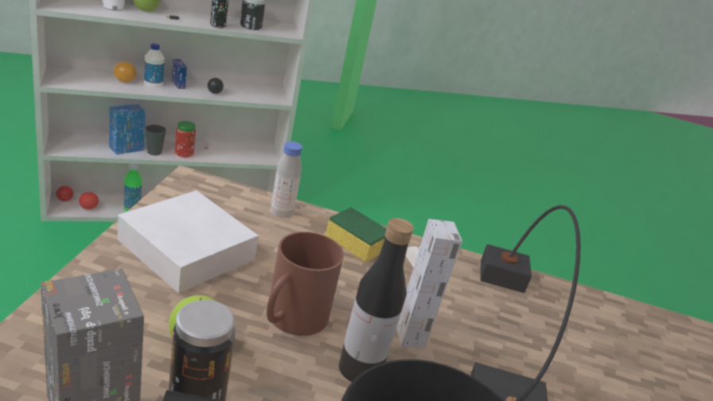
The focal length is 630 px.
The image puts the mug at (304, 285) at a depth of 83 cm.
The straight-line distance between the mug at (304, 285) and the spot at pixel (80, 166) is 182 cm.
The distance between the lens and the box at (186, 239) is 93 cm.
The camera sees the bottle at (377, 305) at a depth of 76 cm.
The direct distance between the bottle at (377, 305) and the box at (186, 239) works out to 33 cm.
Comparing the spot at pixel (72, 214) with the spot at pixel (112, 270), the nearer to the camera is the spot at pixel (112, 270).
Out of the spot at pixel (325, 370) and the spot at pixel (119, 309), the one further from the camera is the spot at pixel (325, 370).
